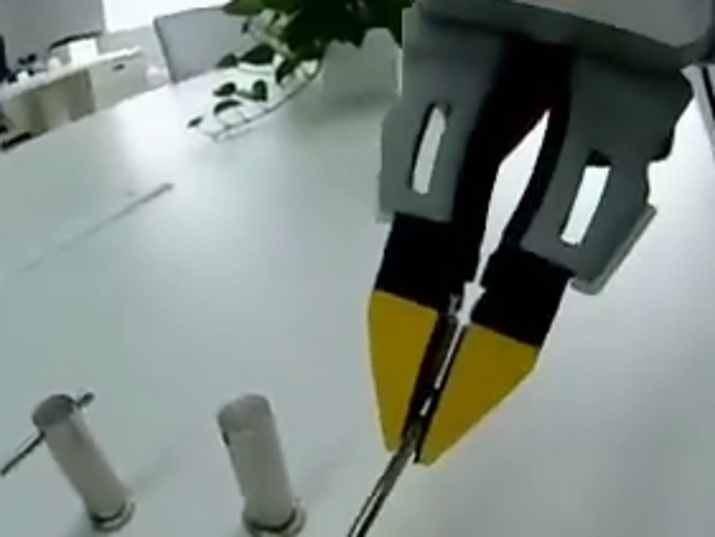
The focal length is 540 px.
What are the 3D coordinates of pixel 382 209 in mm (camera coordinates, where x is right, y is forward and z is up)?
(7, 150, 16)

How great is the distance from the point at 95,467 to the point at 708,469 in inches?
11.12

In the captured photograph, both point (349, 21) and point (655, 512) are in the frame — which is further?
point (349, 21)

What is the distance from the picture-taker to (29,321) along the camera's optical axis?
355mm

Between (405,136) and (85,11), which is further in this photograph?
(85,11)

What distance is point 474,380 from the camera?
0.140m

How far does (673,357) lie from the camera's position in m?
0.285

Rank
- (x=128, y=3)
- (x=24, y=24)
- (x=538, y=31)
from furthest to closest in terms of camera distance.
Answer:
(x=24, y=24), (x=128, y=3), (x=538, y=31)

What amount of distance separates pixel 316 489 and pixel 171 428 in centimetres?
8.7

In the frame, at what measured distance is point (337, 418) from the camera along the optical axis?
0.851 ft

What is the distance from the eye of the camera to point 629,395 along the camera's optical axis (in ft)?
0.853

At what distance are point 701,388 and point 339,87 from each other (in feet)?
2.363

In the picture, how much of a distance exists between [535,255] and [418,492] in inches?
5.16

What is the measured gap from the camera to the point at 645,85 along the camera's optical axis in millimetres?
121

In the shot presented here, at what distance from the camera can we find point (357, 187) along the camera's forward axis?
1.746ft

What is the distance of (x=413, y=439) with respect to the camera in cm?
14.9

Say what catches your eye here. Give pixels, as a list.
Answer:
- thin cotter pin (382, 489)

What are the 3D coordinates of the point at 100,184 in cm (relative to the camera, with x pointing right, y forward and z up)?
(-32.0, 61.6, 11.4)
